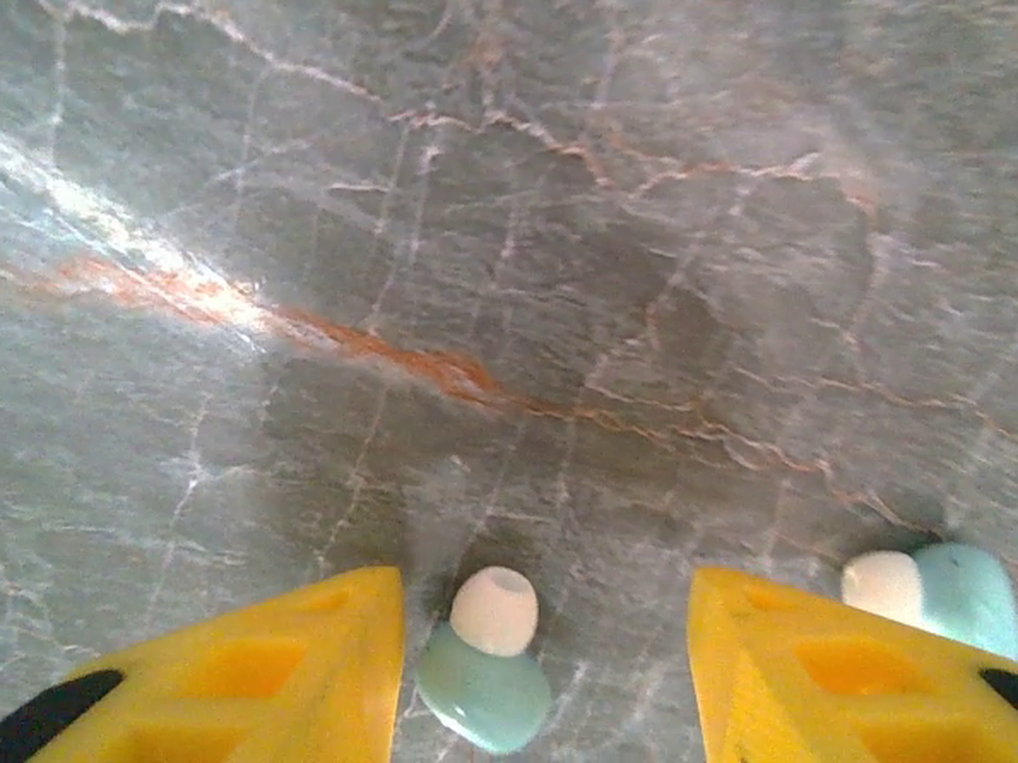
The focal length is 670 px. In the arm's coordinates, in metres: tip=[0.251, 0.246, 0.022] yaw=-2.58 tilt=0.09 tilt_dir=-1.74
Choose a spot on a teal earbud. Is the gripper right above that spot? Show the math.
Teal earbud: pixel (485, 669)
Spot straight below the gripper: (545, 563)
Offset right in the image ≈ -0.010 m
Offset up in the image ≈ -0.012 m
Image right, in the arm's axes = (cos(yaw), sin(yaw)) = (cos(-2.58), sin(-2.58)) = (-0.846, -0.533)
Image up, in the arm's axes = (-sin(yaw), cos(yaw)) = (0.533, -0.846)
Move = offset right × image right + offset up × image up = -0.010 × (-0.846, -0.533) + (-0.012) × (0.533, -0.846) = (0.002, 0.015) m
New position = tip + move = (0.251, 0.246) + (0.002, 0.015) = (0.253, 0.261) m
Length of the move = √(0.002² + 0.015²) = 0.015 m
Lined up (within 0.02 m)? 0.015 < 0.02, so yes
